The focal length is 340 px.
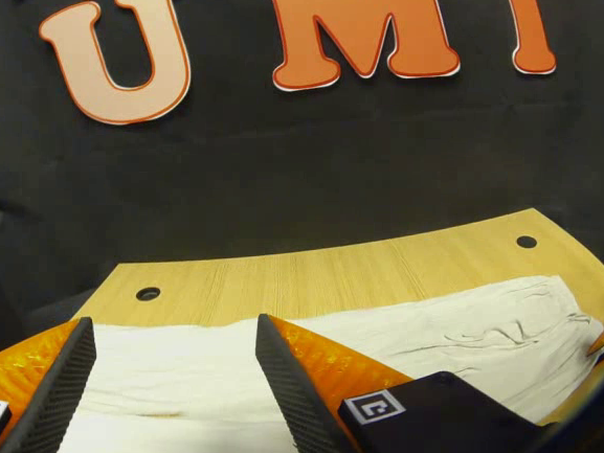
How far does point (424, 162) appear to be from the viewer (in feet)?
2.18

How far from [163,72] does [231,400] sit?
0.62 meters

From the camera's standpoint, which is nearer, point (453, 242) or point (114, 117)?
point (114, 117)

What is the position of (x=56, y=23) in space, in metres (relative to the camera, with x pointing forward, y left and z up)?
(0.392, 0.426, 0.445)

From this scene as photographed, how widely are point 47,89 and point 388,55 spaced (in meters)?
0.68

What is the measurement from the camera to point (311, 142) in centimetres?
62.0

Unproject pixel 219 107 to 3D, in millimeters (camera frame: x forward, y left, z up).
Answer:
(554, 139, 244)

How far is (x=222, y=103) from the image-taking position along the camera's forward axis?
1.803ft

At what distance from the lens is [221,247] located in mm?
766

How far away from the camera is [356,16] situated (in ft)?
1.52

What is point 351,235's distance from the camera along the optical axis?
79.1cm

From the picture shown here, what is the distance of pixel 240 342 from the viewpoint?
0.54m

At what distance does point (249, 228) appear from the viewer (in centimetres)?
73.6

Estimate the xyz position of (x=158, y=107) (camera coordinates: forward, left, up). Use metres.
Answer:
(0.527, 0.249, 0.247)

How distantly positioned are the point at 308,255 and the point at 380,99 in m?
0.43

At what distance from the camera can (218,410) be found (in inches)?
16.02

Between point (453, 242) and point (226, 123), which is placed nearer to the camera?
point (226, 123)

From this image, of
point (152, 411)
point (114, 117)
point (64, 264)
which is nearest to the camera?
point (152, 411)

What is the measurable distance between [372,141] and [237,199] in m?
0.31

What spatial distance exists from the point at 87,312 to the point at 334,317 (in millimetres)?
505

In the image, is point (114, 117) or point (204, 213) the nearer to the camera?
point (114, 117)

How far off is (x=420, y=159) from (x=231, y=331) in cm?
51.9

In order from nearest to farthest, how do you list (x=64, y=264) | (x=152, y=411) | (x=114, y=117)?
(x=152, y=411) < (x=114, y=117) < (x=64, y=264)
